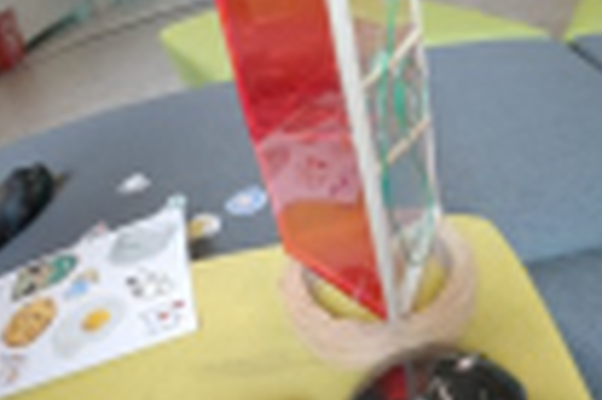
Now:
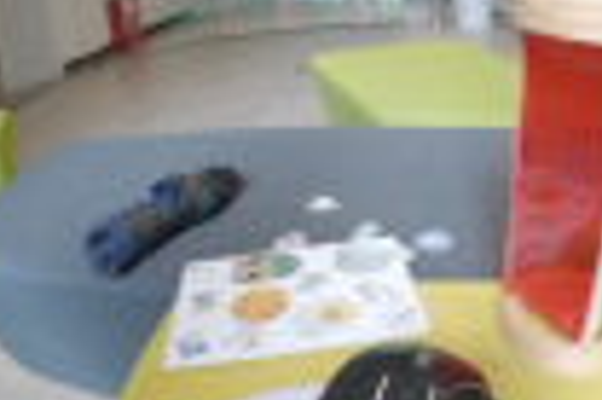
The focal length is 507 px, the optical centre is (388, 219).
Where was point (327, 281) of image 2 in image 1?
[97, 279]
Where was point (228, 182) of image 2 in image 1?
[38, 182]
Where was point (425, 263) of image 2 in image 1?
[225, 234]
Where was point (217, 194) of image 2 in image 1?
[24, 198]
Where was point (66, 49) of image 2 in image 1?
out of view
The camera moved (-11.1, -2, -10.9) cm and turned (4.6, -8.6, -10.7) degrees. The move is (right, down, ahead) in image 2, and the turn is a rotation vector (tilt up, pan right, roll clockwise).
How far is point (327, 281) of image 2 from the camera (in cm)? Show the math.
In image 1: (97, 279)
Lens distortion: too large to triangulate
Depth ≈ 45.1 cm
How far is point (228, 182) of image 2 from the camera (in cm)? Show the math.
In image 1: (38, 182)
Lens distortion: too large to triangulate
Depth ≈ 66.4 cm
